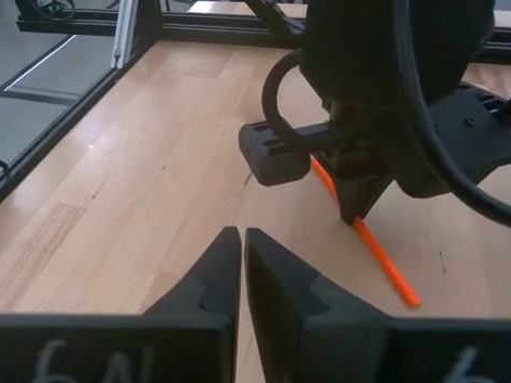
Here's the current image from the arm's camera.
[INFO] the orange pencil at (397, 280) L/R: Right
